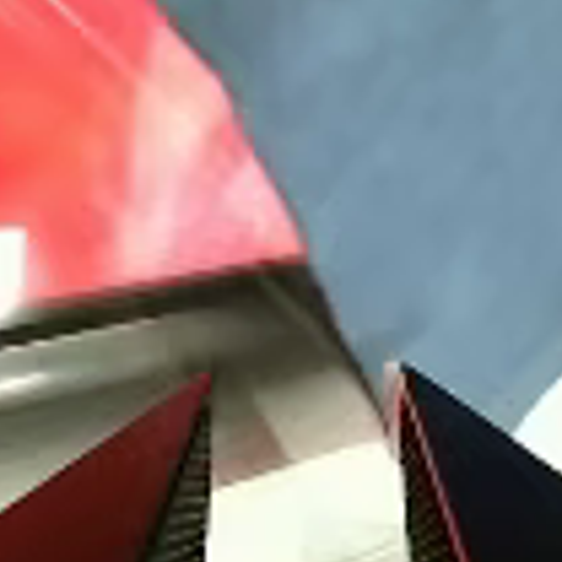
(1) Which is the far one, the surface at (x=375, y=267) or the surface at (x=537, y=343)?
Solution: The surface at (x=537, y=343)
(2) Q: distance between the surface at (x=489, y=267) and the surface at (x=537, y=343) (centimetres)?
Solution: Approx. 3.4cm
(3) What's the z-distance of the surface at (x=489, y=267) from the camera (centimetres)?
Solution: Approx. 22.1cm
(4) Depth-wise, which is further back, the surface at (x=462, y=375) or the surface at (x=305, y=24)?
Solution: The surface at (x=462, y=375)
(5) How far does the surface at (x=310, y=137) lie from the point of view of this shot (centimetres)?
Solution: Approx. 17.2cm
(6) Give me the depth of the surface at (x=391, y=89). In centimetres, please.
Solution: Approx. 17.6cm
